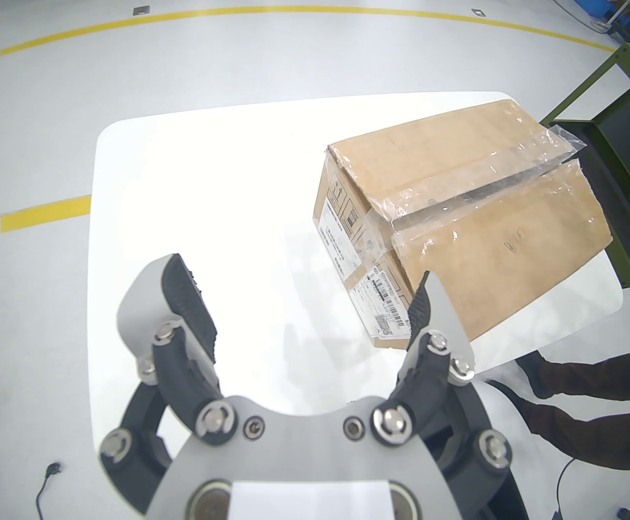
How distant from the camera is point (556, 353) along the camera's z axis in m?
1.02

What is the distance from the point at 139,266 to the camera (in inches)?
13.96

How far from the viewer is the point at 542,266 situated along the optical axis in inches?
9.21

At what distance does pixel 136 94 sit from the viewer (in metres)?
1.25

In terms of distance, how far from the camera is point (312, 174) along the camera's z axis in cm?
43.9

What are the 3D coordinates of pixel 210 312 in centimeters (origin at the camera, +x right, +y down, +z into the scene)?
(-13.8, 7.3, 33.8)

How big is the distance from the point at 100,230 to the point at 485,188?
1.793 feet

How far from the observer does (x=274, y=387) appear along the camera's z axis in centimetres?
31.7

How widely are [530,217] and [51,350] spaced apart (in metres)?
1.36

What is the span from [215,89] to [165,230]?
54.00 inches

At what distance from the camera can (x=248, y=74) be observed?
1.38 m

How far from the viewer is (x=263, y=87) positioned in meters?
1.36

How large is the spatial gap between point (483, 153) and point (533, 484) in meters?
1.18

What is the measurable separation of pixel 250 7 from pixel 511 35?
8.234 ft

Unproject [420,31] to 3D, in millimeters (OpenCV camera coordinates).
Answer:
(951, -1910, 1785)

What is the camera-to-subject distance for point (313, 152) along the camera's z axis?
0.46 meters

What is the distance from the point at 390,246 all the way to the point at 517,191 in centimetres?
17.6

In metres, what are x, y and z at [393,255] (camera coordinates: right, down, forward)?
(0.084, -0.007, 0.222)

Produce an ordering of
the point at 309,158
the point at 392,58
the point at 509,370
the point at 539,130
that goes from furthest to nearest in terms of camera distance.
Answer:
the point at 392,58
the point at 509,370
the point at 309,158
the point at 539,130

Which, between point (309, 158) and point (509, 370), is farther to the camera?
point (509, 370)

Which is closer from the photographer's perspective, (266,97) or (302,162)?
(302,162)

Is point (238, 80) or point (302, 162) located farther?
point (238, 80)

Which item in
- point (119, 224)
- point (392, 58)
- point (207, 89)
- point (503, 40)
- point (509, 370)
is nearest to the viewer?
point (119, 224)
